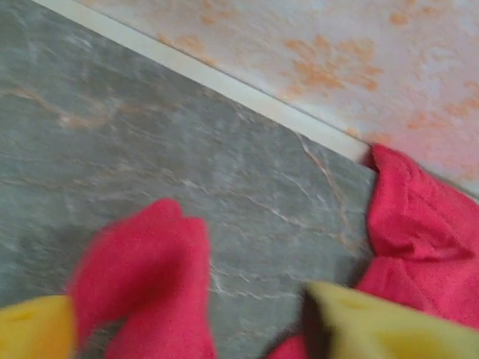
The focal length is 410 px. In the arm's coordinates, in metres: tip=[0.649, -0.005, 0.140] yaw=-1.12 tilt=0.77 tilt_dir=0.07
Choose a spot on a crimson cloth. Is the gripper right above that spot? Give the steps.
Crimson cloth: pixel (445, 261)
Where the gripper would land: (115, 283)
Offset right in the image ≈ 0.188 m
Offset up in the image ≈ 0.007 m
Image right, in the arm's axes = (cos(yaw), sin(yaw)) = (cos(-1.12), sin(-1.12)) = (0.436, -0.900)
Image up, in the arm's axes = (-sin(yaw), cos(yaw)) = (0.900, 0.436)
Move = offset right × image right + offset up × image up = 0.188 × (0.436, -0.900) + 0.007 × (0.900, 0.436) = (0.088, -0.166) m
New position = tip + move = (0.649, -0.005) + (0.088, -0.166) = (0.737, -0.171) m
Distance to move = √(0.088² + (-0.166)²) = 0.188 m
Lined up (within 0.02 m)? 0.188 ≥ 0.02, so no
